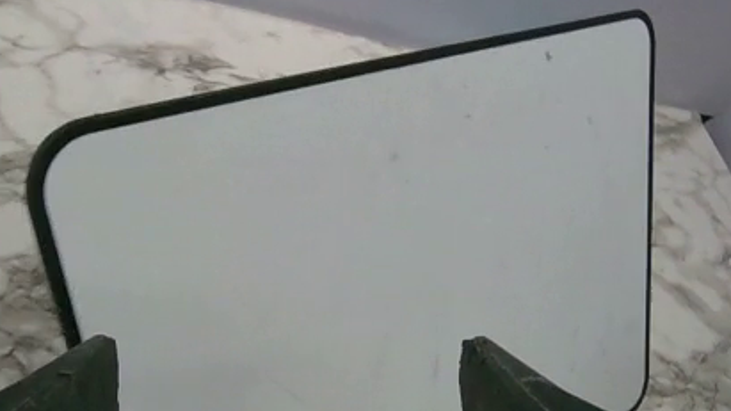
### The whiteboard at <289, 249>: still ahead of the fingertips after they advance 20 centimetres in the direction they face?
No

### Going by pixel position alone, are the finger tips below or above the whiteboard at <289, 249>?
Below

